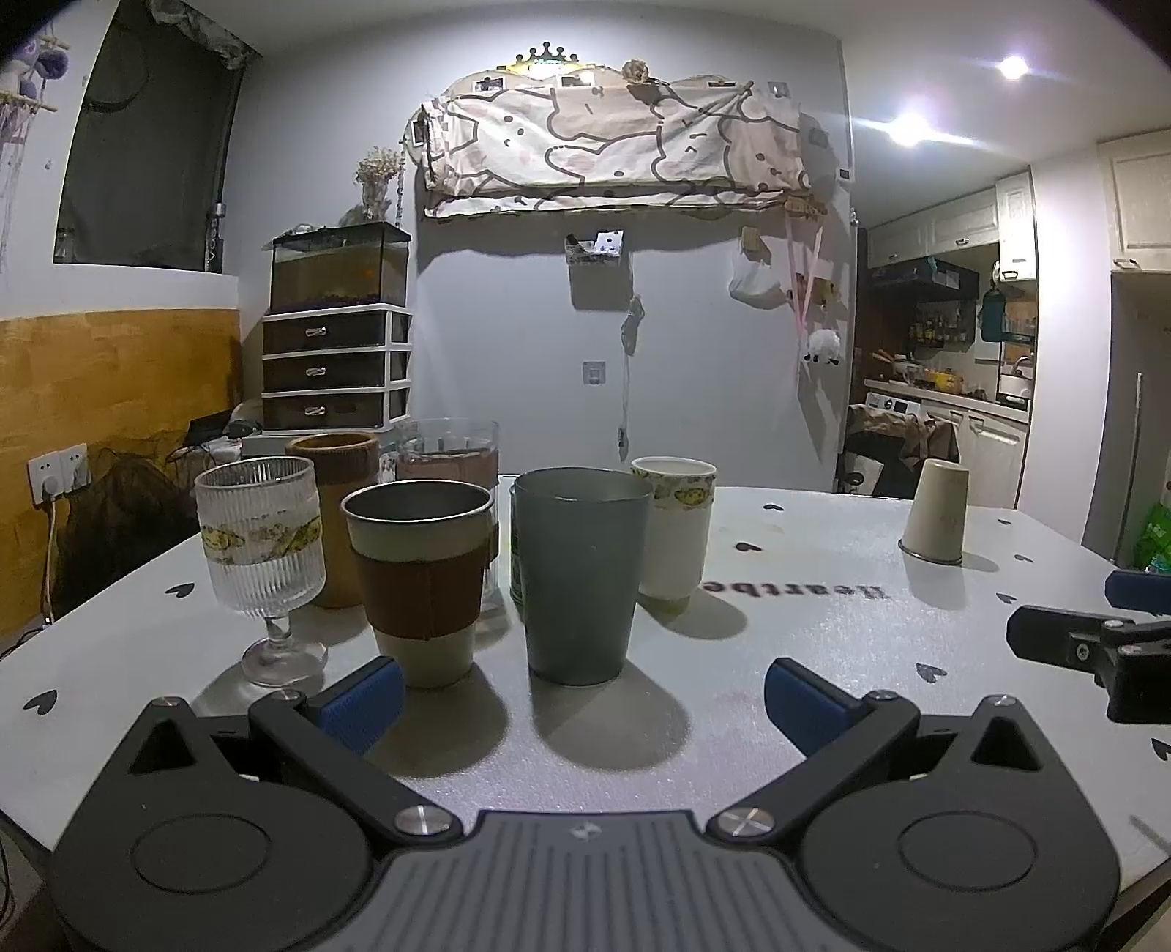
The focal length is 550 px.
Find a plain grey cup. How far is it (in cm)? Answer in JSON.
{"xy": [579, 520], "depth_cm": 26.6}
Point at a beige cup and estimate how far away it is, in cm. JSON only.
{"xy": [933, 533], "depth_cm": 50.3}
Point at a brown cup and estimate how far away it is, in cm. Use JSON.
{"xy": [343, 458], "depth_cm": 33.7}
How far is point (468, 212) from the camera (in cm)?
111.4
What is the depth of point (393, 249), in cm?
108.2
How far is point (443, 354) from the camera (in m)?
1.269
